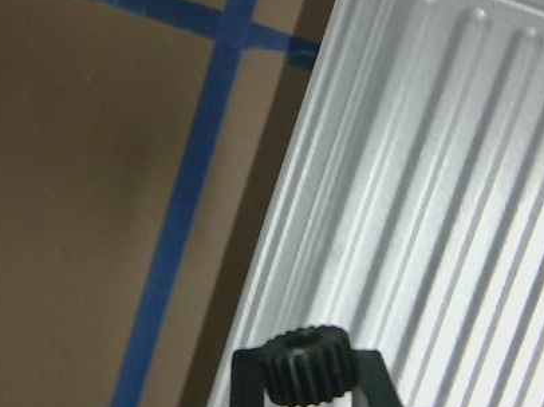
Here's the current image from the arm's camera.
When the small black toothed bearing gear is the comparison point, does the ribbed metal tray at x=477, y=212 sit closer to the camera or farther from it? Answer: farther
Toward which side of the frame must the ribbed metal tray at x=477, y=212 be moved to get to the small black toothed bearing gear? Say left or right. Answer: left
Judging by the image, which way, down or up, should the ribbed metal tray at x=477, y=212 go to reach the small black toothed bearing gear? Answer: down
